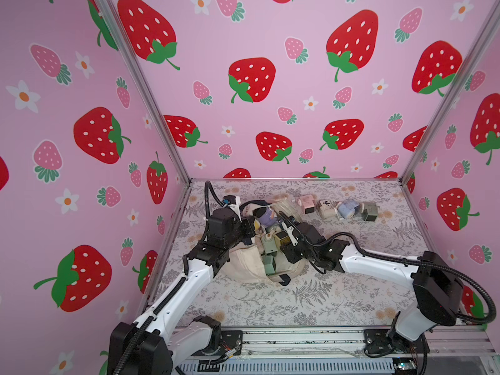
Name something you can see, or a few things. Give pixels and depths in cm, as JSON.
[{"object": "pink pencil sharpener", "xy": [307, 200], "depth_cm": 107.6}]
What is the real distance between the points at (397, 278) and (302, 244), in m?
0.253
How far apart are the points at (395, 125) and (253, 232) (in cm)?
81.1
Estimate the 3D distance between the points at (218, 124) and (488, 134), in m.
1.017
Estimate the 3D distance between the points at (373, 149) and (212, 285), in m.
0.963
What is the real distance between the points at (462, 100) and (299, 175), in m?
0.759
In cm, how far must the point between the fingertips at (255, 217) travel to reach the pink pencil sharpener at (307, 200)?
34.3
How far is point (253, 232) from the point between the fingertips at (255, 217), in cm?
10.8
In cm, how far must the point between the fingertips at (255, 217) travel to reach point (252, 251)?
12.4
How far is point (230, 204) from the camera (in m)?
0.705
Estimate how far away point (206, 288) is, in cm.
87.2
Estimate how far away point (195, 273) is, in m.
0.521
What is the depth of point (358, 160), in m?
1.197
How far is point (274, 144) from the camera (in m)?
1.110
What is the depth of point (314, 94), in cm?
93.1
